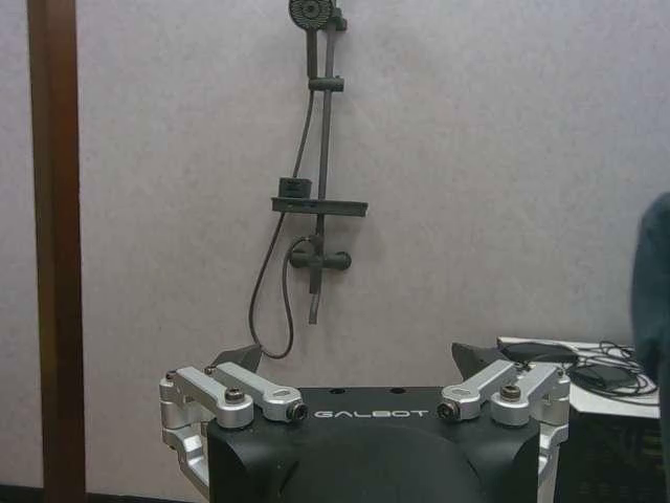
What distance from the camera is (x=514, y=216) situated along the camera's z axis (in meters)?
1.264

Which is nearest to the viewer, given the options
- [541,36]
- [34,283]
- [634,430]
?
[634,430]

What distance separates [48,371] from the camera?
1.696ft

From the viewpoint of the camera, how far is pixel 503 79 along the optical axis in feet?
4.028

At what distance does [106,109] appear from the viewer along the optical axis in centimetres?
131.6

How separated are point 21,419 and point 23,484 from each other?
0.248 meters

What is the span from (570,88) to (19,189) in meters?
1.773

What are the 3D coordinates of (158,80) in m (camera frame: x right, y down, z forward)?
(-0.562, -0.559, 1.296)

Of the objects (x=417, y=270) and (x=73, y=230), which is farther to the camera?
(x=417, y=270)

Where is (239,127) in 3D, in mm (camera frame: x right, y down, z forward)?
(-305, -407, 1293)

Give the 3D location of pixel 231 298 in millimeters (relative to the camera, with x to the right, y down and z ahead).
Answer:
(-342, 134, 1349)

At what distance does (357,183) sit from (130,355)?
3.127 ft

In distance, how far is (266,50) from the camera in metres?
1.266

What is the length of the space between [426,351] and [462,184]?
535 millimetres

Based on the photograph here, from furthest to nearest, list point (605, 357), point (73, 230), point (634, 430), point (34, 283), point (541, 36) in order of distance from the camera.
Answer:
point (34, 283)
point (541, 36)
point (605, 357)
point (634, 430)
point (73, 230)

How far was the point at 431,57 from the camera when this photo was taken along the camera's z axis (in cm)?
123.6

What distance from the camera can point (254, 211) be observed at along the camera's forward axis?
1.316m

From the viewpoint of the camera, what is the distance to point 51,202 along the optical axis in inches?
19.37

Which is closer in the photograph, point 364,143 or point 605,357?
point 605,357

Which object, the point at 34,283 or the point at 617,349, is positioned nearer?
the point at 617,349

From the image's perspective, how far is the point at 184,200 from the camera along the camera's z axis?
4.357 feet

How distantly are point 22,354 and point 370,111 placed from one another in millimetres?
1432

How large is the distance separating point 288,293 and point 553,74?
3.418 ft
